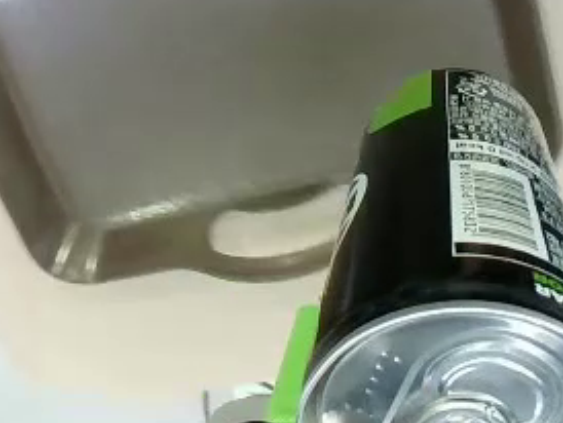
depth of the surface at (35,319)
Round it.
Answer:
approximately 18 inches
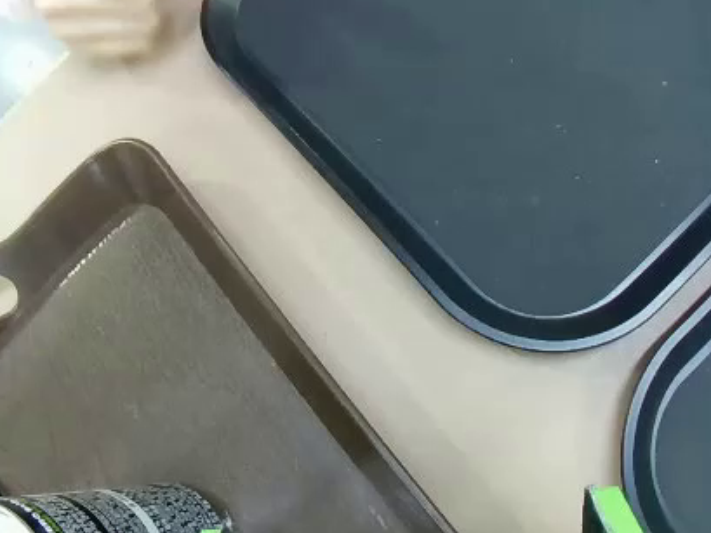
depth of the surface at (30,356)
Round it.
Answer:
approximately 11 inches
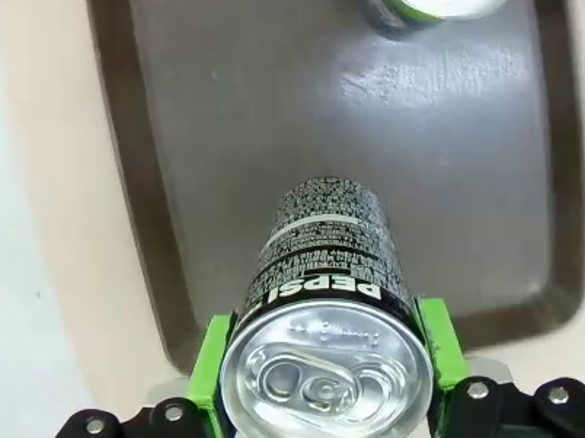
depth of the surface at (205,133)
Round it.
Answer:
approximately 13 inches
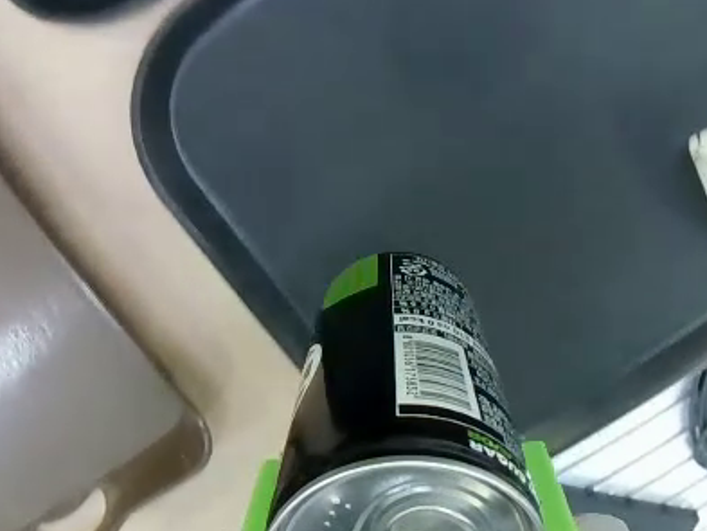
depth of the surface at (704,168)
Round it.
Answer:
approximately 10 inches
